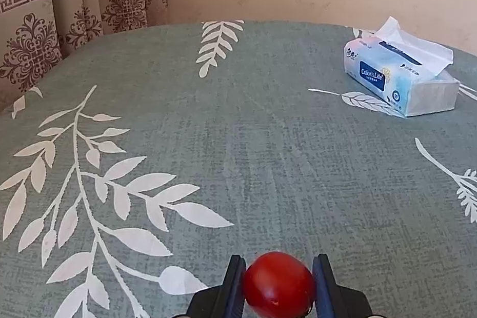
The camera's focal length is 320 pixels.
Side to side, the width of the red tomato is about 1 inch.
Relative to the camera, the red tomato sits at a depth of 4 inches.
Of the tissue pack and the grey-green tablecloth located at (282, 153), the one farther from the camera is the tissue pack.
